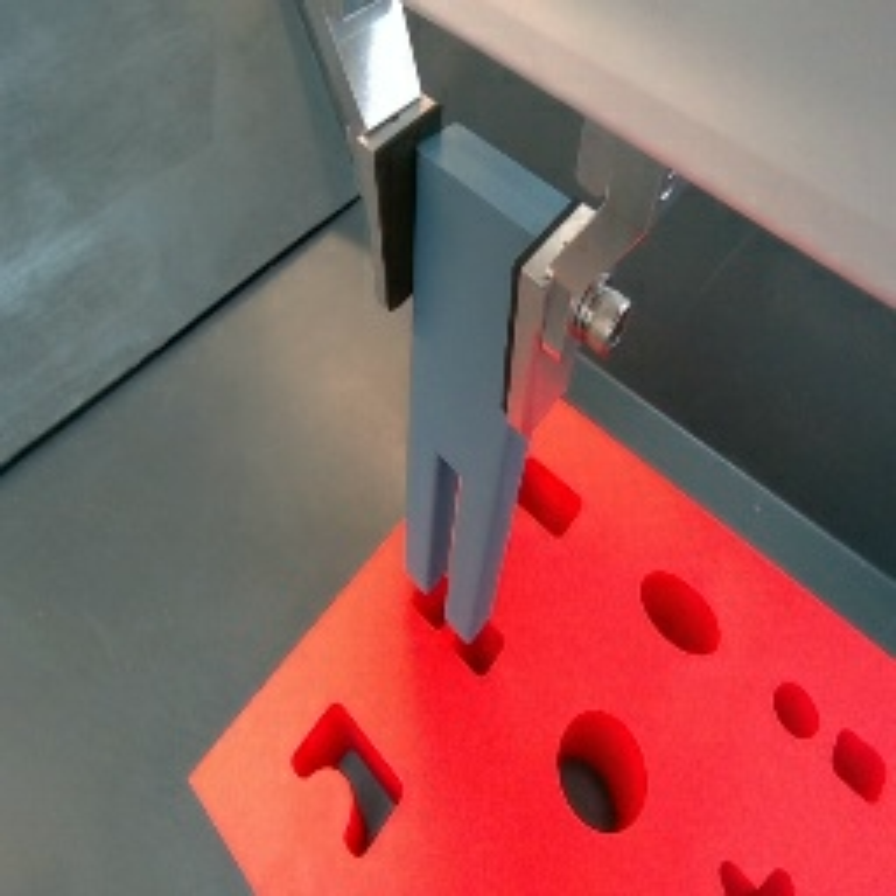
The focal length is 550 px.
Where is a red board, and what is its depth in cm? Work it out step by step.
Location: (743, 736)
Edges: (292, 651), (883, 651)
Apparent size = 883 - 292 = 591 px
Physical size: about 26.2 cm
Distance from the camera = focal length * physical size / apparent size = 550 * 26.2 / 591 = 24.4 cm
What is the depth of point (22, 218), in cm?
35.7
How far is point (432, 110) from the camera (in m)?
0.129
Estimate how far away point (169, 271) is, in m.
0.402
